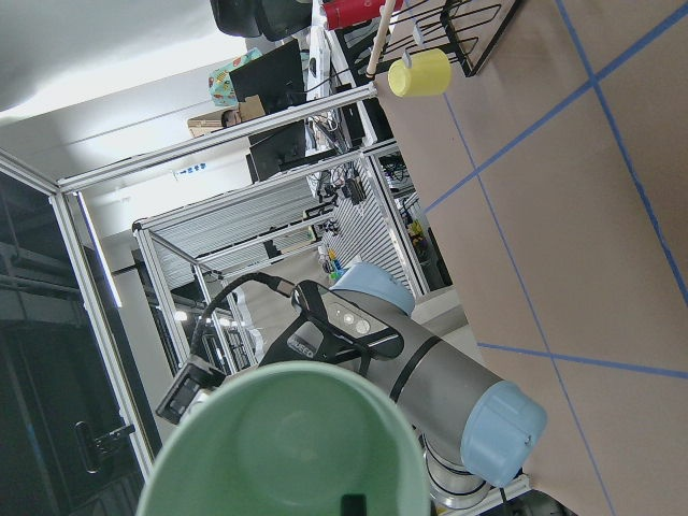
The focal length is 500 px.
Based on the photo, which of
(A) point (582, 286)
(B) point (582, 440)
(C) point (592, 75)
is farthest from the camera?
(B) point (582, 440)

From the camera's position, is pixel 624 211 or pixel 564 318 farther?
pixel 564 318

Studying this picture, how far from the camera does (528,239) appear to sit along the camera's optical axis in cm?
92.6

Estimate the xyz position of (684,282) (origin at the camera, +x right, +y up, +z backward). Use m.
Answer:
(0.417, -0.032, -0.606)

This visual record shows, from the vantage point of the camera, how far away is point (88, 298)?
130.8 centimetres

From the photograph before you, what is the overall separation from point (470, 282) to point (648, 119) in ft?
2.462

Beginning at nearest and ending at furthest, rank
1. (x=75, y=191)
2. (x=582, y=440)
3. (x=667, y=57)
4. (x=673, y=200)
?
(x=667, y=57)
(x=673, y=200)
(x=582, y=440)
(x=75, y=191)

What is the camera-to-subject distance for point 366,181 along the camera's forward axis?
2124 mm

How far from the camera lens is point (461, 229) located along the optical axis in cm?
121.2

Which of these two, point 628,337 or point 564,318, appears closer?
point 628,337

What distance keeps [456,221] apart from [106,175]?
92.7 centimetres

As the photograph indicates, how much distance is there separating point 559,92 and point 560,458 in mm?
848

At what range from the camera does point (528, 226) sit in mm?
908

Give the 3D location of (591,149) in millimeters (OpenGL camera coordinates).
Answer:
(338, 145, -676)

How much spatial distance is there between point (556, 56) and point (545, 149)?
0.148 metres

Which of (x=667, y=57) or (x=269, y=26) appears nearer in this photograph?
(x=667, y=57)

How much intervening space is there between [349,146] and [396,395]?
1846 millimetres

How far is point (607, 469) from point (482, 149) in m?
0.661

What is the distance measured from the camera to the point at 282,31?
228.1cm

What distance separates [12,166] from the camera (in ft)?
3.829

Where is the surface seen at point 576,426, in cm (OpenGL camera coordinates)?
(47.4, -34.7, -100.9)

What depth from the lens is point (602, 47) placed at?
594 millimetres

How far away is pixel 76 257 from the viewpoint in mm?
1305
